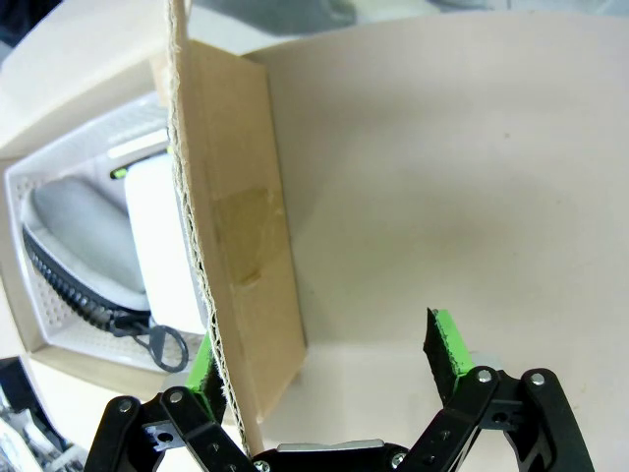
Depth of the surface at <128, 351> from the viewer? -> About 337 mm from the camera.
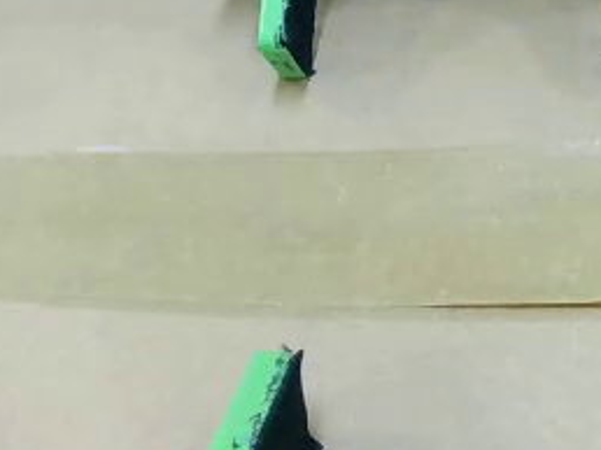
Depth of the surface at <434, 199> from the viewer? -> About 193 mm from the camera.
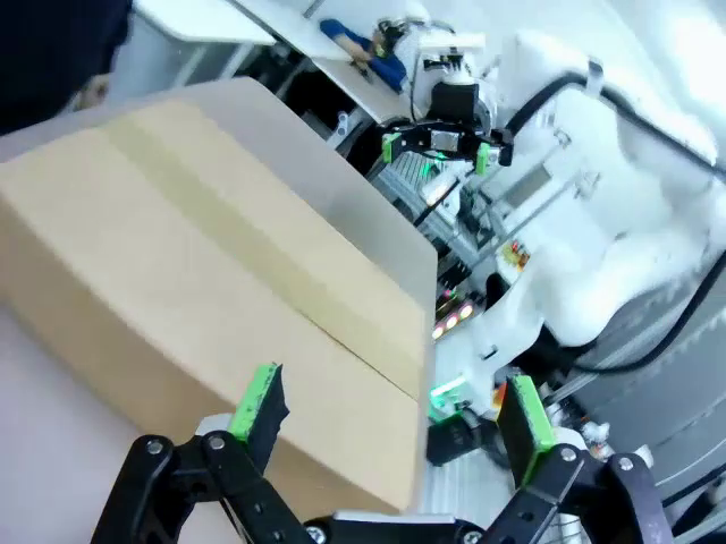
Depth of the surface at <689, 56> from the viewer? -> About 1811 mm from the camera.
